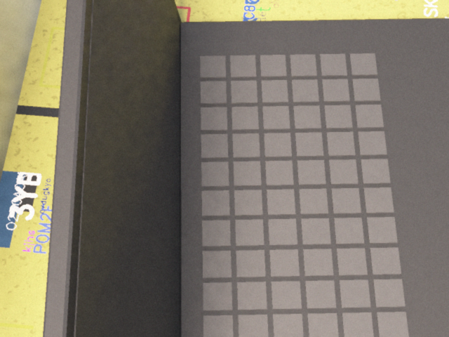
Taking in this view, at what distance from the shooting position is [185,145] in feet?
1.80

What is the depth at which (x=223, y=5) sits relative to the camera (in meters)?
0.61

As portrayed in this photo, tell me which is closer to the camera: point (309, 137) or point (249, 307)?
point (249, 307)

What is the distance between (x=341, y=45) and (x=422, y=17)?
6.7cm

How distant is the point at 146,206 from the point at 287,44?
7.69 inches

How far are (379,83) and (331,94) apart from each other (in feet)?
0.10

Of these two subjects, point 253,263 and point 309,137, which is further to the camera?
point 309,137

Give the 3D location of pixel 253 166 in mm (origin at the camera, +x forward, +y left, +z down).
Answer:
(542, -17, -1)

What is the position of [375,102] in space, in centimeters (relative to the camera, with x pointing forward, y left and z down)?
(56.5, -9.3, -4.1)

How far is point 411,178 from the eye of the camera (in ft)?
1.77

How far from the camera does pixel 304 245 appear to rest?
1.707 feet

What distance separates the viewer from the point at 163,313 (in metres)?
0.45

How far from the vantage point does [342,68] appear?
1.886ft

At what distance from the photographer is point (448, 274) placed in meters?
0.51

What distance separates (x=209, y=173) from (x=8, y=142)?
127 millimetres

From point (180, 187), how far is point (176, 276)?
62 millimetres

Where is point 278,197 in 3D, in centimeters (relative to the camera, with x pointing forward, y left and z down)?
(53.3, -3.1, 1.7)

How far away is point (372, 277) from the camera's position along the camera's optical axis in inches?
20.13

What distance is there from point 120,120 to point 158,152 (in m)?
0.08

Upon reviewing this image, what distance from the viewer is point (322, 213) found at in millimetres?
528
